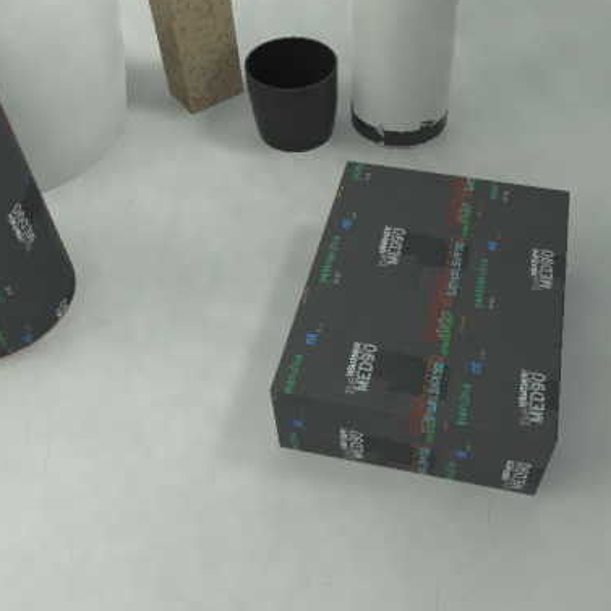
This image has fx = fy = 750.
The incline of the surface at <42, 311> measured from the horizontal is 90°.
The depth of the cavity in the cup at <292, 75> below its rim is 3.9 centimetres.
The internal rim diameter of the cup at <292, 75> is 4.5 centimetres.
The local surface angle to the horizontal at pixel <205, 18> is 90°.
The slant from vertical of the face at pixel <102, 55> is 9°.
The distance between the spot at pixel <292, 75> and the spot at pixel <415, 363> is 21.7 centimetres.
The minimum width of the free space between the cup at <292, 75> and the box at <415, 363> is 5.8 centimetres.
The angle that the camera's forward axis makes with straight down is 39°.
